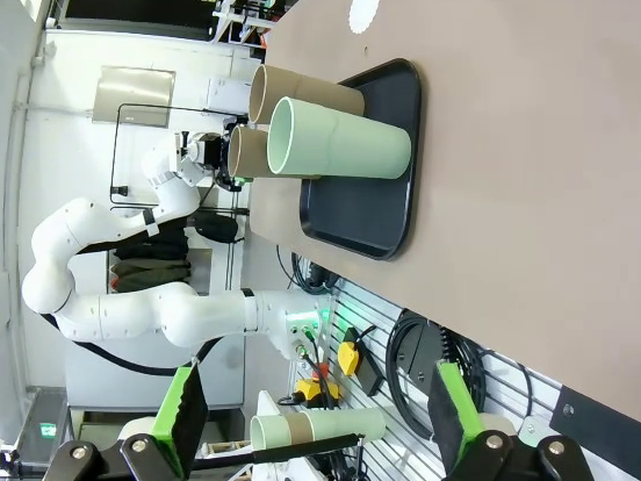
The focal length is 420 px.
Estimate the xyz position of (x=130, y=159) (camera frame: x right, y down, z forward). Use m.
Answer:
(-1.918, -0.834, 3.931)

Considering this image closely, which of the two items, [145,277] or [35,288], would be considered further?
[145,277]

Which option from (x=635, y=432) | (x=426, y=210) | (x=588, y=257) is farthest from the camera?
(x=426, y=210)

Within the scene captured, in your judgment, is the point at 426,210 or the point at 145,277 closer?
the point at 426,210

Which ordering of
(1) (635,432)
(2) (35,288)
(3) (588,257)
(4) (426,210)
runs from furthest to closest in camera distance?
(2) (35,288), (4) (426,210), (1) (635,432), (3) (588,257)

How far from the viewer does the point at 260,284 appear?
3.95 metres

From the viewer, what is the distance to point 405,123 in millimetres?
513

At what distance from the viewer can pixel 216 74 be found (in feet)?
13.74

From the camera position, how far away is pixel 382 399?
78.3 centimetres

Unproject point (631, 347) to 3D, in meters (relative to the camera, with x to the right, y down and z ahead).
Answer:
(0.225, 0.074, 0.238)

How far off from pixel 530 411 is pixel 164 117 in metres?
4.29

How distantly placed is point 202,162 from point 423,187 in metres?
0.51

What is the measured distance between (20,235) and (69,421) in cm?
209.2

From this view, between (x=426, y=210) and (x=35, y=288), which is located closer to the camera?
(x=426, y=210)

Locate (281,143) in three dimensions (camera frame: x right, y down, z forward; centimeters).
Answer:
(-4.6, -11.8, 50.0)

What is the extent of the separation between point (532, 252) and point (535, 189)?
0.179ft

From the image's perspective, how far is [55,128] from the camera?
3.60 m

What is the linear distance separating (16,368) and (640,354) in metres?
4.71

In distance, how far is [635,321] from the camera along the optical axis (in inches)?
9.34

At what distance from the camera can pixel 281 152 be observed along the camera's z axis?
0.50 meters

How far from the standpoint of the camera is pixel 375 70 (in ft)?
1.83

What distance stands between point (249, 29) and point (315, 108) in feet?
10.47

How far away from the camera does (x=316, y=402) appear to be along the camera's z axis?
931mm
